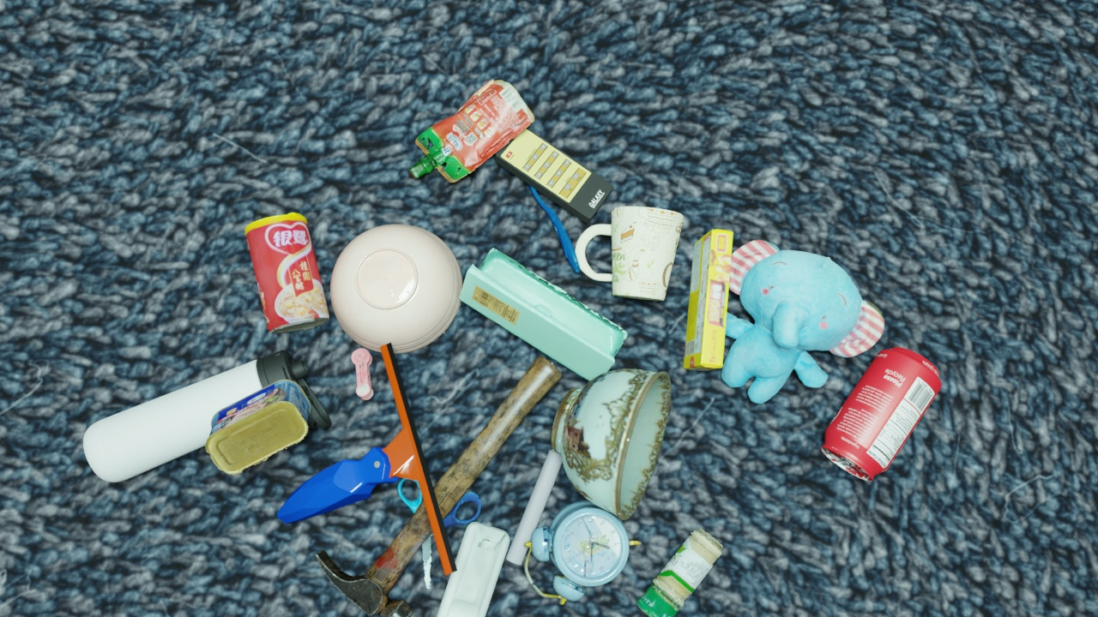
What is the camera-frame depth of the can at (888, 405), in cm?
87.8
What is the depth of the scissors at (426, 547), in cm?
86.5
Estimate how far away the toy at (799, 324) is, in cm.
87.5
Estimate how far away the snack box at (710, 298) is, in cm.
88.4
